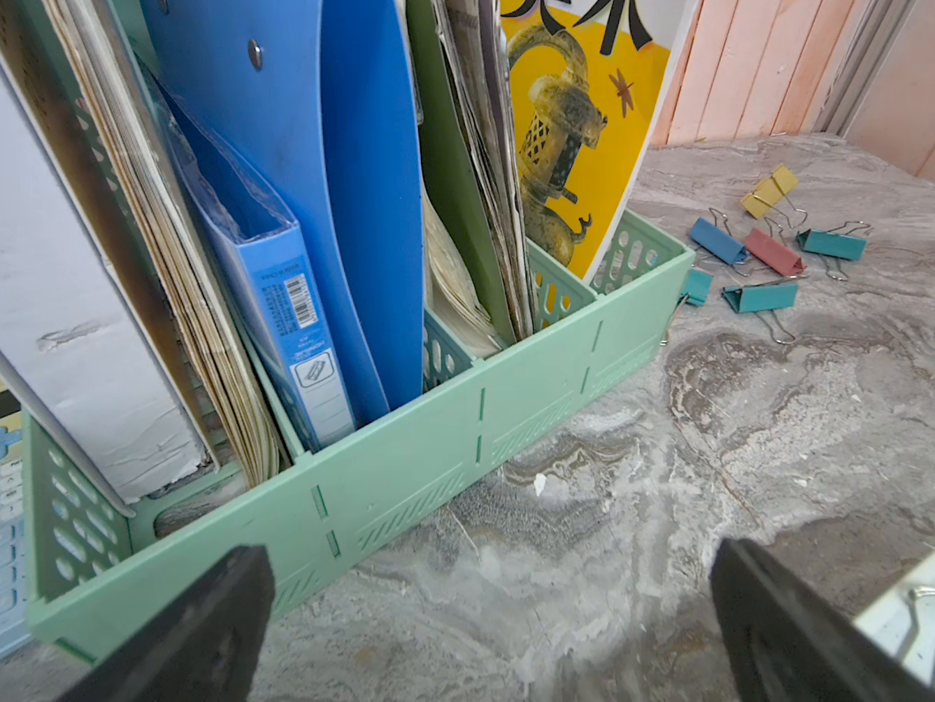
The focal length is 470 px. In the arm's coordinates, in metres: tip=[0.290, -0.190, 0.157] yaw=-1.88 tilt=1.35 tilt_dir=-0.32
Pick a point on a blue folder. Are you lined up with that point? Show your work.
Blue folder: at (273, 24)
Where the gripper would land if lowered straight down: below the image
Offset right in the image ≈ -0.062 m
Offset up in the image ≈ 0.099 m
Image right, in the arm's axes = (cos(yaw), sin(yaw)) = (cos(-1.88), sin(-1.88)) = (-0.304, -0.953)
Image up, in the arm's axes = (-sin(yaw), cos(yaw)) = (0.953, -0.304)
Move = offset right · image right + offset up · image up = -0.062 · (-0.304, -0.953) + 0.099 · (0.953, -0.304) = (0.113, 0.029) m
Target = tip + move = (0.290, -0.190) + (0.113, 0.029) = (0.403, -0.161) m
Length of the move = √(0.113² + 0.029²) = 0.117 m
Lined up (within 0.02 m)? 0.117 ≥ 0.02, so no
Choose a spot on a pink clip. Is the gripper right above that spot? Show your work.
Pink clip: at (762, 245)
Where the gripper would land if lowered straight down: below the image
Offset right in the image ≈ 0.259 m
Offset up in the image ≈ 0.320 m
Image right, in the arm's axes = (cos(yaw), sin(yaw)) = (cos(-1.88), sin(-1.88)) = (-0.304, -0.953)
Image up, in the arm's axes = (-sin(yaw), cos(yaw)) = (0.953, -0.304)
Move = offset right · image right + offset up · image up = 0.259 · (-0.304, -0.953) + 0.320 · (0.953, -0.304) = (0.226, -0.344) m
Target = tip + move = (0.290, -0.190) + (0.226, -0.344) = (0.516, -0.534) m
Length of the move = √(0.226² + (-0.344)²) = 0.412 m
Lined up (within 0.02 m)? 0.412 ≥ 0.02, so no
